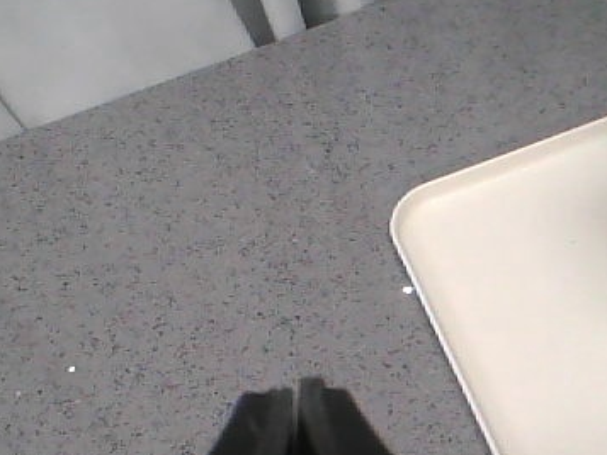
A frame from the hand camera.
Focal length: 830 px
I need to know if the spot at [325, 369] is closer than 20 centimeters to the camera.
no
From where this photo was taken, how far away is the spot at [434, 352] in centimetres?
47.7
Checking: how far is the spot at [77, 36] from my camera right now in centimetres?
61.0
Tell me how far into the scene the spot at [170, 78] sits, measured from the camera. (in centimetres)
65.8
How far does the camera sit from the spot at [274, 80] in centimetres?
63.5
